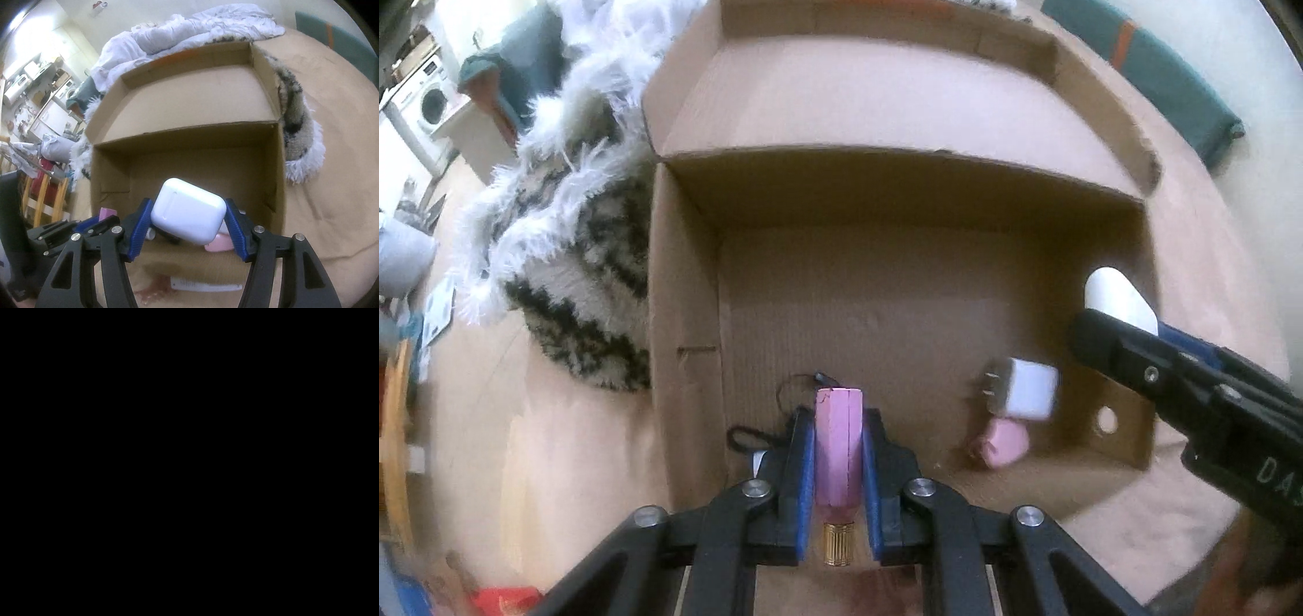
(1) Where along the depth axis is the white case at (188, 210), counting from the camera, in mm? Reply in plain English.
Solution: 100 millimetres.
(2) The surface at (299, 232) closer than the cardboard box at (279, 170)?
Solution: Nope
(3) What's the camera's distance to the surface at (258, 135), in mm? Reply in plain English.
Solution: Approximately 162 millimetres.
(4) Compare the surface at (281, 206) with the surface at (148, 125): which one is closer to the camera? Reply in plain English.
Solution: Closer: the surface at (281, 206)
(5) I'd like the distance from the camera to the surface at (264, 82). (in mm) Reply in plain English.
Solution: Roughly 157 millimetres from the viewpoint.
(6) How far does the surface at (171, 131) lie from the point of view of this shot, in mm? Reply in plain English.
Solution: 165 millimetres from the camera.
(7) I want to know how far the cardboard box at (279, 170) is from the white case at (188, 210). (in mm) Reply in plain English.
Solution: approx 102 millimetres
(8) If I'm looking through this camera, how far away is the surface at (88, 228), in mm? Reply in plain English.
Solution: Roughly 127 millimetres from the viewpoint.
